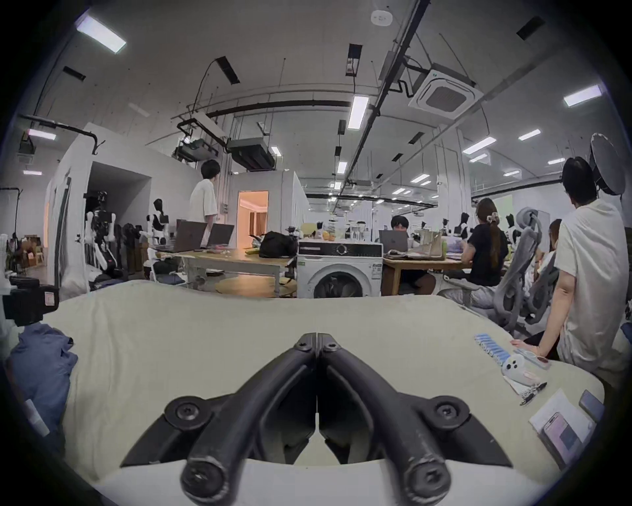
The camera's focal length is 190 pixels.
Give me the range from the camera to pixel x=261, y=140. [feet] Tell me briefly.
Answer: 14.3 feet from the camera.
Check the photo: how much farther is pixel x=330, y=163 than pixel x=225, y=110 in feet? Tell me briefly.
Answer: Pixel x=330, y=163 is 16.6 feet farther back.
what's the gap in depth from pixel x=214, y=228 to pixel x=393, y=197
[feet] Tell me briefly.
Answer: 21.7 feet, approximately.
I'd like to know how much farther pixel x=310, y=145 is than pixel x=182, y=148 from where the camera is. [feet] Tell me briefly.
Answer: That's about 10.3 feet.
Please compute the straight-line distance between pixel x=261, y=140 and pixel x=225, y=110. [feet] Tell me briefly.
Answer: Roughly 4.7 feet.
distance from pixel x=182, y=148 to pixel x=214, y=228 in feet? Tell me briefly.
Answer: 16.2 feet
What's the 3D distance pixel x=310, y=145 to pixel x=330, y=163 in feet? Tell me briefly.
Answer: About 4.5 feet.
